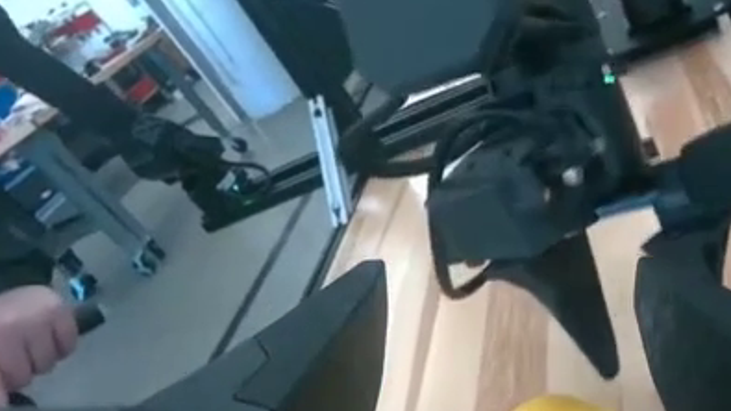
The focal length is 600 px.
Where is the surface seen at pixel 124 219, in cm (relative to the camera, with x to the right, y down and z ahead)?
(-130.8, 7.1, 356.8)

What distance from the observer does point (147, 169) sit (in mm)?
812

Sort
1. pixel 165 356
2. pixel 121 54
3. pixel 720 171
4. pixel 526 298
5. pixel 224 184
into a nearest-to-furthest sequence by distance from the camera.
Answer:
pixel 720 171 → pixel 526 298 → pixel 224 184 → pixel 165 356 → pixel 121 54

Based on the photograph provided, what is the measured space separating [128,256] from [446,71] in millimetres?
3657

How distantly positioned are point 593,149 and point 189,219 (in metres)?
3.879

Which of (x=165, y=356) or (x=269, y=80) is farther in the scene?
(x=269, y=80)

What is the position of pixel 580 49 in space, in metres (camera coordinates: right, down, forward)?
(0.090, -0.066, 0.242)

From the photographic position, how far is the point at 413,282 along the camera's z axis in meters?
0.504

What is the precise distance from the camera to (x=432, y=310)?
0.460 meters

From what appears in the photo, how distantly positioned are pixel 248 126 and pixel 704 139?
4.697 metres

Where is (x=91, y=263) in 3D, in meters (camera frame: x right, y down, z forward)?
(-1.679, 0.356, 4.055)

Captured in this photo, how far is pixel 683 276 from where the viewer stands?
0.293 feet

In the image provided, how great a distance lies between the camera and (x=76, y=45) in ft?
15.050

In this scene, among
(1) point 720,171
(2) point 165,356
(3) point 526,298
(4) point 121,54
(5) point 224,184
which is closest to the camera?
(1) point 720,171

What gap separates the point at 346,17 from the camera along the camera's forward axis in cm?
20.6

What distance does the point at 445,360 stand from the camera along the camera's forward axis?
0.411 metres

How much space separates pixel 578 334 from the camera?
0.285 metres

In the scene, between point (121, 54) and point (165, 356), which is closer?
point (165, 356)

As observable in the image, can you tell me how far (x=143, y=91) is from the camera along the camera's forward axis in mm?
4395

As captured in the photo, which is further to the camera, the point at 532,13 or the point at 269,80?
the point at 269,80

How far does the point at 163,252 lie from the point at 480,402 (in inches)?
140.53

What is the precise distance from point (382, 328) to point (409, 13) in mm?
125

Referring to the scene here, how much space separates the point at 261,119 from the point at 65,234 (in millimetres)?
1624
